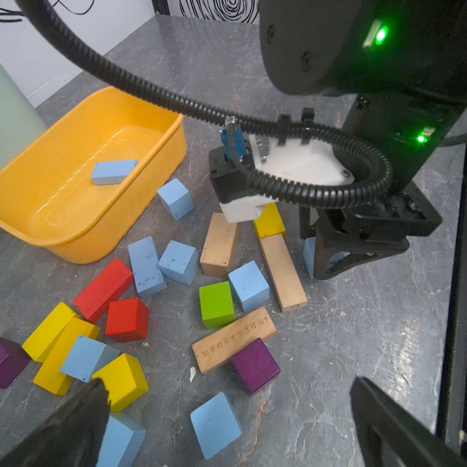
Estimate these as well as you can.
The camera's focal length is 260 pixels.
Question: Gripper pointing at the blue cube located at column 180, row 260 with under 0.03 meters of offset from its axis? Write 1 for yes and 0 for no.
Answer: 0

Question: How far to go forward till I'm level with the blue cube located at column 180, row 260 in m? Roughly is fine.
Answer: Around 0.16 meters forward.

Question: Gripper vs the light-blue cube located at column 213, row 417 in the camera picture: move up or move down to point straight at it?
Answer: It's down.

Question: Does the glossy yellow plastic tub located at column 42, row 200 lie left or right of the jaws?
Answer: The glossy yellow plastic tub located at column 42, row 200? left.

Question: would 0.2 meters of forward travel leave the gripper short of the glossy yellow plastic tub located at column 42, row 200
Write 1 for yes and 0 for no.
Answer: 1

Question: I want to know the distance between the gripper fingertips and the blue brick located at column 174, row 197. (Unit: m) Roughly is fine.
Answer: About 0.24 meters.

Question: Based on this wrist cam shot, is the light-blue cube located at column 213, row 417 left of where the TCP is now? Write 1 for yes and 0 for no.
Answer: 1

